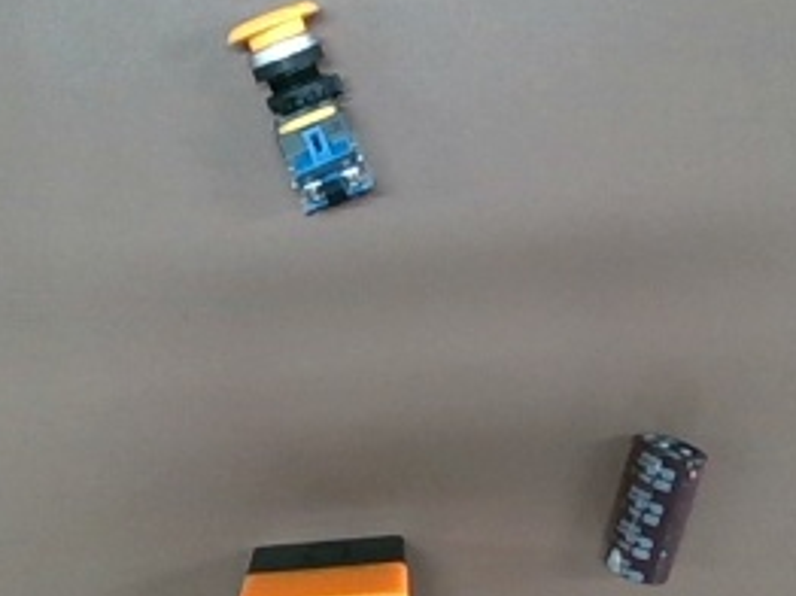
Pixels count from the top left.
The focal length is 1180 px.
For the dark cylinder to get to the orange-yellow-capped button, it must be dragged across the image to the left.
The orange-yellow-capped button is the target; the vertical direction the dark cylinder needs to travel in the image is up.
